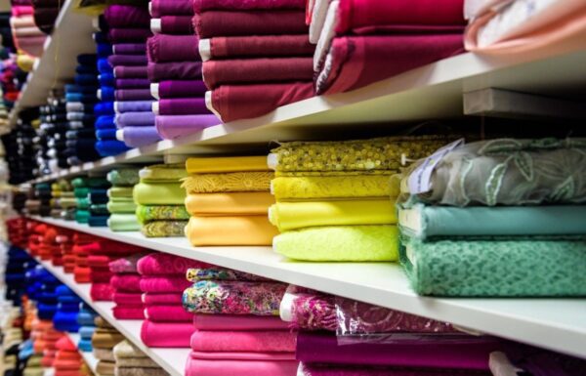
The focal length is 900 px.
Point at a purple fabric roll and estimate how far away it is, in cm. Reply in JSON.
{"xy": [399, 352], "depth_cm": 182.3}
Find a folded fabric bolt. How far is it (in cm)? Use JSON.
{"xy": [340, 243], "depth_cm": 196.0}
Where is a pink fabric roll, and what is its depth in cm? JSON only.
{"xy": [244, 341], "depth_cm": 235.1}
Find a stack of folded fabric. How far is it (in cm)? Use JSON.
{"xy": [341, 196], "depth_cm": 199.6}
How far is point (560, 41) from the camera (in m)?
1.360
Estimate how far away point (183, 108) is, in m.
2.515
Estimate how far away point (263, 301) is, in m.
2.306
